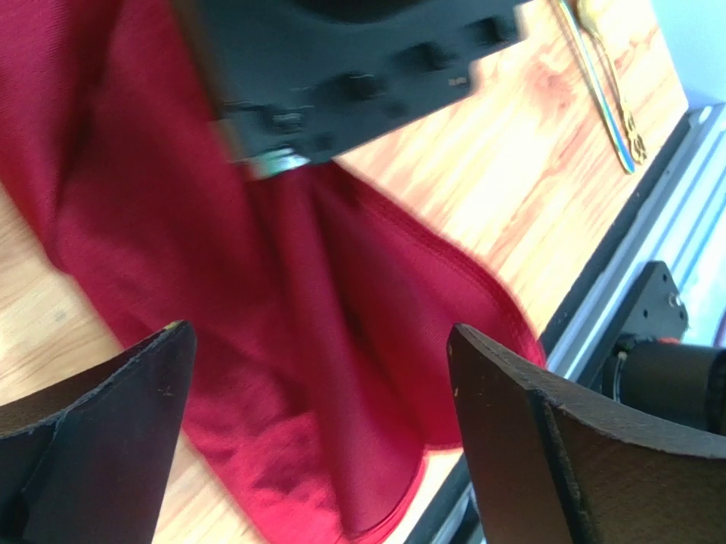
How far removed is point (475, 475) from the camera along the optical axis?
0.422 ft

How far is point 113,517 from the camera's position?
0.301 ft

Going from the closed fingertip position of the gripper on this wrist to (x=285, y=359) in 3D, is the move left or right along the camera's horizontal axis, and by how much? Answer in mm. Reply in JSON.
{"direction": "left", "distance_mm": 21}

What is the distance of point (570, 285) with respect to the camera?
13.56 inches

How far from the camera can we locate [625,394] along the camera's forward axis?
1.119 ft

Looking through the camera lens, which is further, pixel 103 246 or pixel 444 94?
pixel 103 246

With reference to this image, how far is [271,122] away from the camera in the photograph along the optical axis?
96mm

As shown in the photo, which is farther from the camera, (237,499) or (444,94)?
(237,499)

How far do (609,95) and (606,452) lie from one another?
37.5 centimetres

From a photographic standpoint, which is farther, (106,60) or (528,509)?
(106,60)

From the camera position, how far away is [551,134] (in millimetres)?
337

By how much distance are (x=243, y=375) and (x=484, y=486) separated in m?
0.114

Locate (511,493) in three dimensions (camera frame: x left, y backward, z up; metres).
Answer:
(-0.031, -0.105, -0.046)

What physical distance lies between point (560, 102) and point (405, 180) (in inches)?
6.03

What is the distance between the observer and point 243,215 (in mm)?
191

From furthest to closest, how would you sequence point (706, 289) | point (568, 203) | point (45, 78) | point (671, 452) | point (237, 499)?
point (706, 289)
point (568, 203)
point (237, 499)
point (45, 78)
point (671, 452)

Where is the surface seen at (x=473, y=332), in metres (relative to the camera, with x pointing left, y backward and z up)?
(-0.031, -0.144, -0.017)

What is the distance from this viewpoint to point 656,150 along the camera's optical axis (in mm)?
417

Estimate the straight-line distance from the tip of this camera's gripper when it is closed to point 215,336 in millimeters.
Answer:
67

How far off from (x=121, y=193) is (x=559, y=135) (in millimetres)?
283

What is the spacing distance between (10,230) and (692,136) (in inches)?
20.53

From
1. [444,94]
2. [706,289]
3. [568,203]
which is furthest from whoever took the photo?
[706,289]

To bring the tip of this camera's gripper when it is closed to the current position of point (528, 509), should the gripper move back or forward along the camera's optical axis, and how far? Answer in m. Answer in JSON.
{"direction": "back", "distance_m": 0.051}

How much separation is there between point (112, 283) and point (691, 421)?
1.085 feet

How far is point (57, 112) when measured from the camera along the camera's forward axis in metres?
0.160

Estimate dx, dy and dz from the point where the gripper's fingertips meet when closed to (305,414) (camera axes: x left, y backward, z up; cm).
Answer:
(1.3, -7.0, -4.4)

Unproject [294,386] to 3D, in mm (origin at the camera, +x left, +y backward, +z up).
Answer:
(31, -214, -50)
